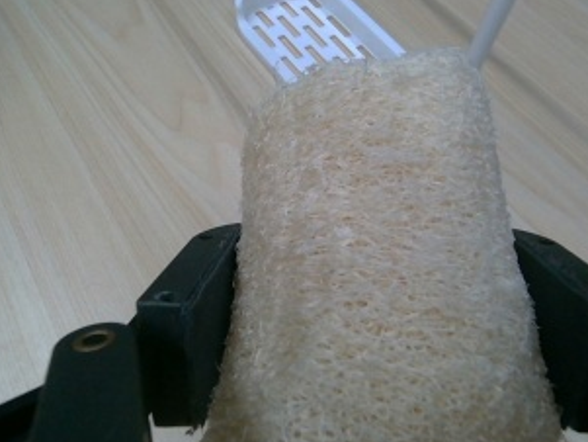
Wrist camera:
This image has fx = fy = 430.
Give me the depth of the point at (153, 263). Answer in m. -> 0.197 meters
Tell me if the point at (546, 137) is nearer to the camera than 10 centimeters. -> no
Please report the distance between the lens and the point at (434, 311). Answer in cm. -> 6.7 centimeters
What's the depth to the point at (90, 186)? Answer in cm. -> 21.5 centimeters
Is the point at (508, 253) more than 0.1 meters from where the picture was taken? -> no
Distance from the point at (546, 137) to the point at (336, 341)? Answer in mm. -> 231 millimeters
